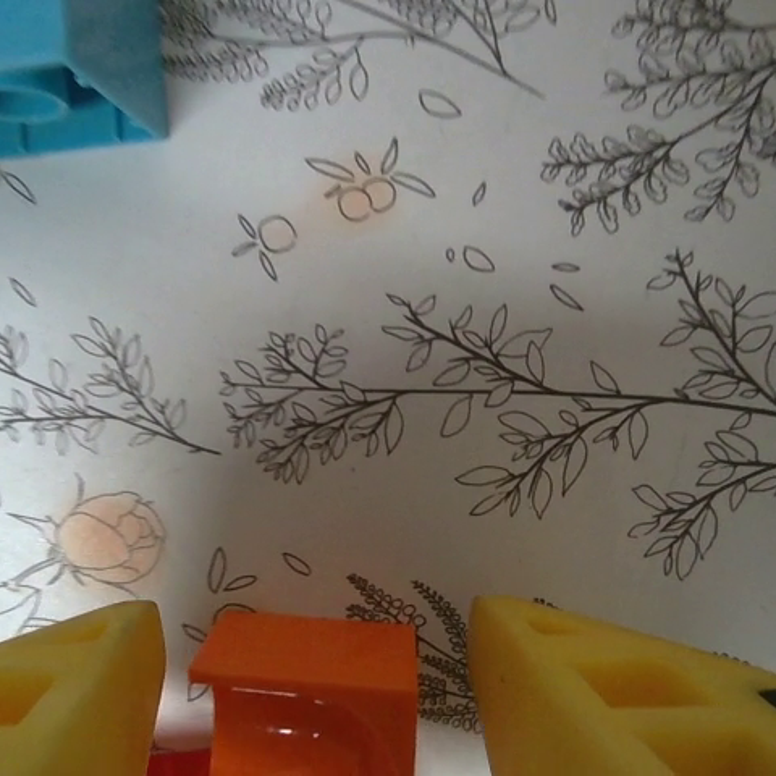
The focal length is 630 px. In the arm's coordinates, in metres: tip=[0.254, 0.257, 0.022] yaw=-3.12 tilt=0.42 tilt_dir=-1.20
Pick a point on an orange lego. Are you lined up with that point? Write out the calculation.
Orange lego: pixel (316, 695)
Where the gripper would land: (316, 628)
Error right in the picture: about 0.001 m
Error up in the picture: about -0.006 m
Picture right, in the arm's axes = (cos(yaw), sin(yaw)) = (cos(-3.12), sin(-3.12)) = (-1.000, -0.022)
Picture up, in the arm's axes = (-sin(yaw), cos(yaw)) = (0.022, -1.000)
Move = error right * picture right + error up * picture up = 0.001 * (-1.000, -0.022) + (-0.006) * (0.022, -1.000) = (-0.001, 0.006) m
Goal = tip + move = (0.254, 0.257) + (-0.001, 0.006) = (0.253, 0.263) m
Length of the move = sqrt((-0.001)^2 + 0.006^2) = 0.006 m
Lined up (within 0.02 m)? 0.006 < 0.02, so yes
